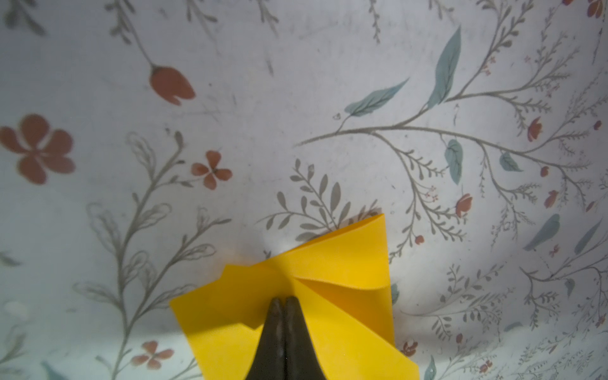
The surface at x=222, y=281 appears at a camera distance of 8.5 cm.
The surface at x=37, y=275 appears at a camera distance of 6.7 cm.
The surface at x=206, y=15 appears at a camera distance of 6.1 cm.
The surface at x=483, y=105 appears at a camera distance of 9.9 cm.
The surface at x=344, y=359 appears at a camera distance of 11.3 cm.
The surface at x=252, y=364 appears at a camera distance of 6.1 cm.
